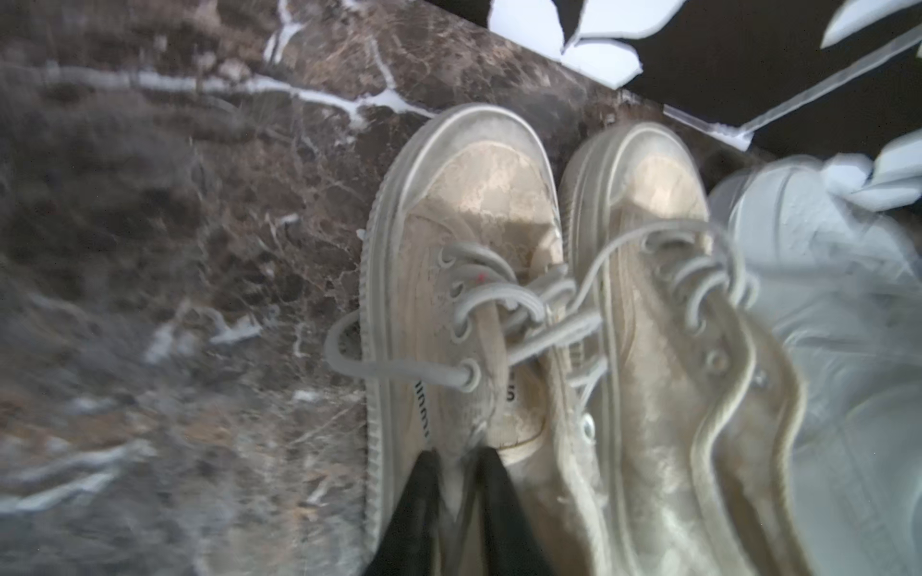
Q: Which way should the end effector shift to line up with the beige shoe seen at <696, 401>, left or right?
A: right
Q: How far must the end effector move forward until its tips are level with the beige shoe seen at <696, 401>?
A: 1.1 inches
